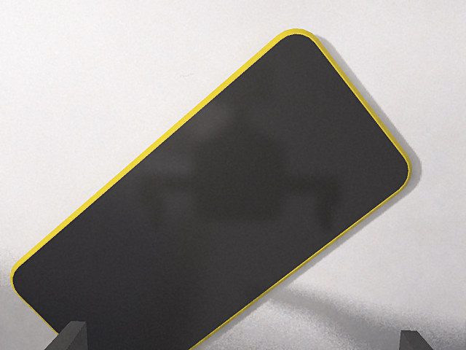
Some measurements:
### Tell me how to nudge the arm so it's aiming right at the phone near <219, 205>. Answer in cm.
0.9 cm left; 2.3 cm up

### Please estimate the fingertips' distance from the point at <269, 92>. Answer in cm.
Approximately 8.1 cm

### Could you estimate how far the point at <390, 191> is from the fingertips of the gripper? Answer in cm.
Approximately 7.9 cm

